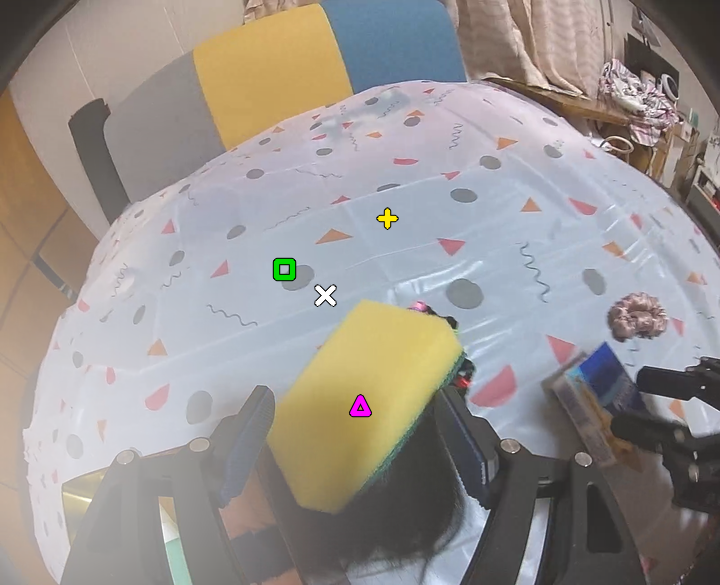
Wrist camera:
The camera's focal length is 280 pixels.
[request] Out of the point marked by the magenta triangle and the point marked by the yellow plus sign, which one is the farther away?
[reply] point marked by the yellow plus sign
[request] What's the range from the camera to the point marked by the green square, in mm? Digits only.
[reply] 256
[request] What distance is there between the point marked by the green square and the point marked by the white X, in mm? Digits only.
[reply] 58
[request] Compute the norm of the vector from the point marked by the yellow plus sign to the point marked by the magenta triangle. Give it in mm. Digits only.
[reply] 209
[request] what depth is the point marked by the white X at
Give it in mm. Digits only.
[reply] 227
